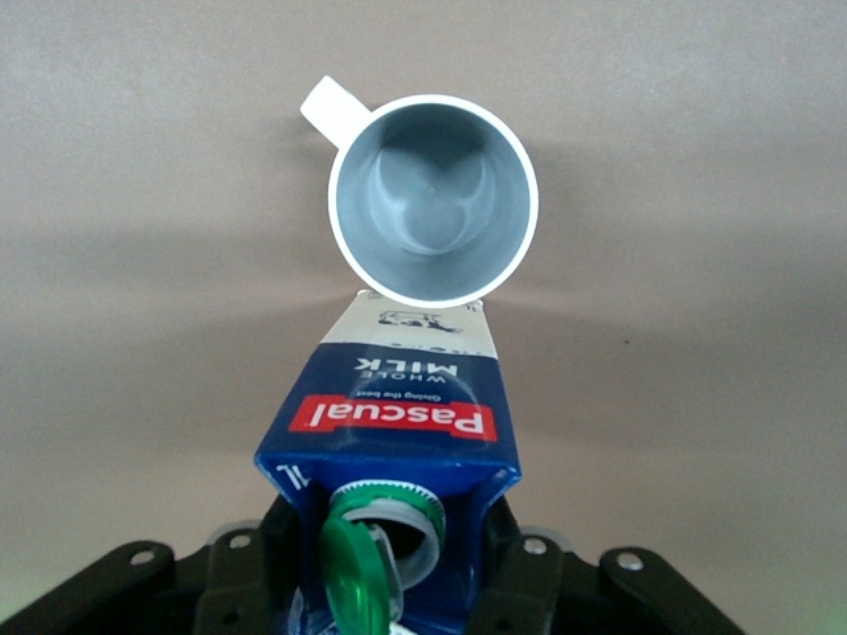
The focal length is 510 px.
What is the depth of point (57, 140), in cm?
28.2
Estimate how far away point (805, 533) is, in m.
0.36
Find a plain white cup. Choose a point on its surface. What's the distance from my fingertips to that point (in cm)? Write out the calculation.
Where the fingertips would meet: pixel (395, 517), depth ≈ 16.4 cm
Plain white cup: pixel (433, 188), depth ≈ 28.6 cm
Ahead = object depth − fingertip depth = 28.6 − 16.4 = 12.2 cm
Right of the fingertips ≈ 1.4 cm
Down from the fingertips ≈ -13.7 cm
Total distance = √(ahead² + right² + down²) = √(12.2² + 1.4² + (-13.7)²) = 18.4 cm
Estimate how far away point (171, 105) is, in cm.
27.6
